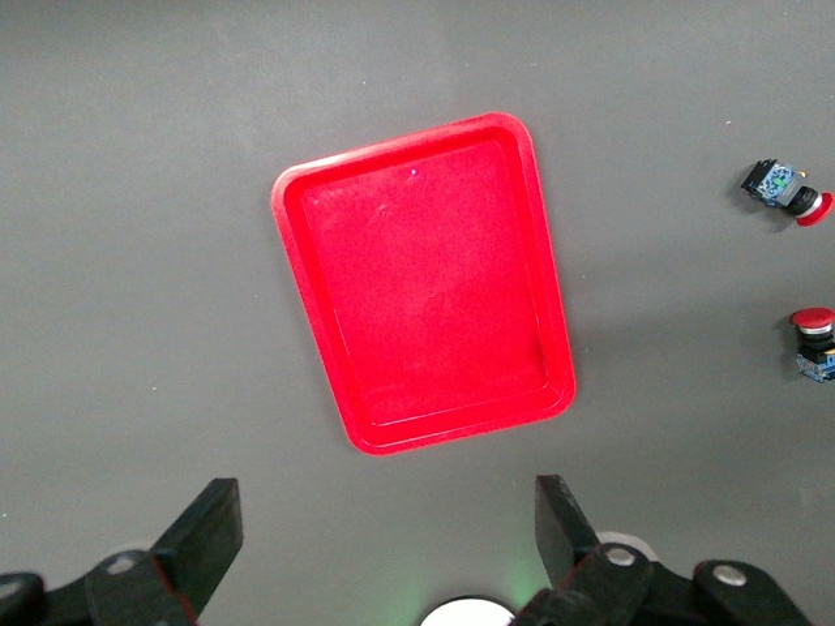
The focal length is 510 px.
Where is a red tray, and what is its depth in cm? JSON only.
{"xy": [415, 238], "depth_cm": 54.2}
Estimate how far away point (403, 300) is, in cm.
56.2
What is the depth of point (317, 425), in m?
0.60
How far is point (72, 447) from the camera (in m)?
0.61
